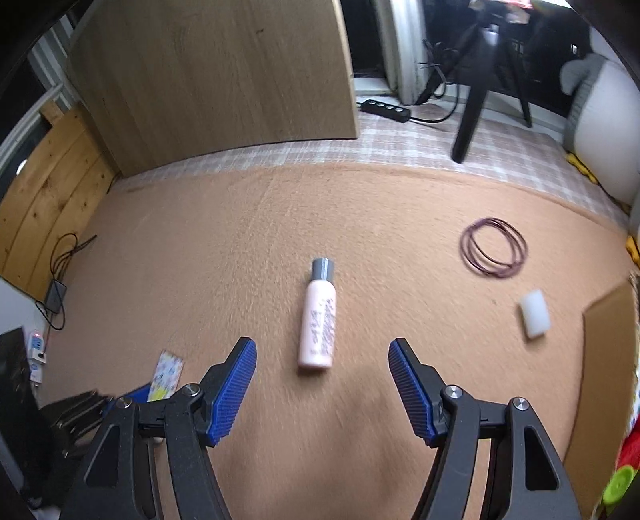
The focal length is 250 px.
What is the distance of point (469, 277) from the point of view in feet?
0.493

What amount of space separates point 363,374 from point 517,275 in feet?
0.439

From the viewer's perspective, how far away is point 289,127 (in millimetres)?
255

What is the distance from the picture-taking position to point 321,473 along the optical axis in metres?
0.119

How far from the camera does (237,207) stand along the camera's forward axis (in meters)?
0.237

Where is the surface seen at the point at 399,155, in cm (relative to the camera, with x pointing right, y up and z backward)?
(7.9, 12.5, -22.0)

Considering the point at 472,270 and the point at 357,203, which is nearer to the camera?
the point at 472,270

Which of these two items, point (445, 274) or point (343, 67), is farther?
point (343, 67)

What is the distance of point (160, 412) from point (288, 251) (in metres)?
0.152

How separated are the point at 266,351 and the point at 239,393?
7.5cm

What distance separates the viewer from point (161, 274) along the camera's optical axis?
0.227 metres

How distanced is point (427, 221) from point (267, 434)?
193 millimetres

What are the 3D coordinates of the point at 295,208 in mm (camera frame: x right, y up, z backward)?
(-23, 63, -215)

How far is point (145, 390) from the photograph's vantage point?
0.509 ft

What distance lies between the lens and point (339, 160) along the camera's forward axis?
23.5 centimetres

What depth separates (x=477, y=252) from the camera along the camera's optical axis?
156 mm

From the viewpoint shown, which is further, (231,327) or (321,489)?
(231,327)

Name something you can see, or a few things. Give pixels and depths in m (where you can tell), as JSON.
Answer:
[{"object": "small white block", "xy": [534, 314]}, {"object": "cardboard box", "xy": [603, 360]}, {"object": "wooden panel", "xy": [220, 80], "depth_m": 0.212}, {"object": "pale pink bottle", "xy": [319, 315], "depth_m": 0.148}]
